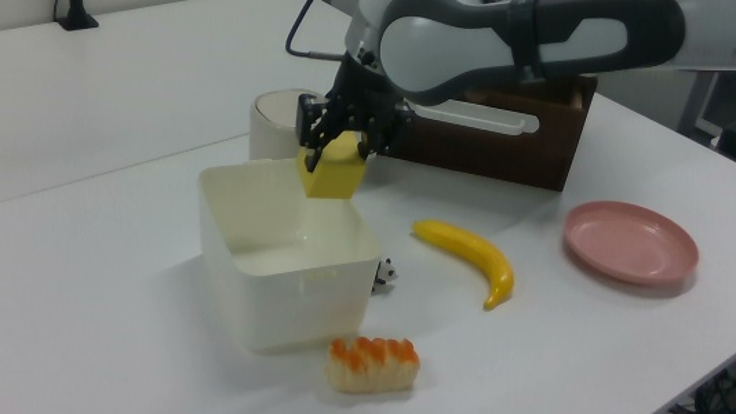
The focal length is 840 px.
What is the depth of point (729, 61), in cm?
62.1
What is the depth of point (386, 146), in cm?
99.8
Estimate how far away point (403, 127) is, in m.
0.979
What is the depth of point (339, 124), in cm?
94.6
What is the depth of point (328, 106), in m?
0.932
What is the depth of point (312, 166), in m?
0.997
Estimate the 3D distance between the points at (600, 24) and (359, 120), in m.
0.369
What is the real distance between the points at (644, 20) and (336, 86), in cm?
37.7
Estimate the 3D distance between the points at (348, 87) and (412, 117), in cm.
10.7
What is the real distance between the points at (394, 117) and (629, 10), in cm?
38.9
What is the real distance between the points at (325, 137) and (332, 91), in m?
0.058
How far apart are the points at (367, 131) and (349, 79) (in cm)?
9.1
